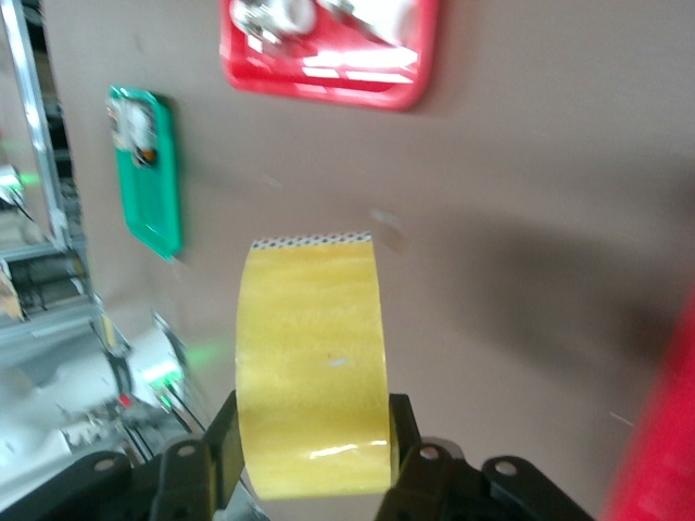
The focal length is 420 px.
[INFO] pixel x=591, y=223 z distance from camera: 309 mm
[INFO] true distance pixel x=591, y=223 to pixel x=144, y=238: 904 mm
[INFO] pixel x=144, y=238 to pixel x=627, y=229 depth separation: 652 mm
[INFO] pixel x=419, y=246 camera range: 431 mm
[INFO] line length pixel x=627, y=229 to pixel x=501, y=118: 127 mm
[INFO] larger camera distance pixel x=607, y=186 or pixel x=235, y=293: Pixel x=235, y=293
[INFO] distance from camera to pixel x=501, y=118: 339 mm
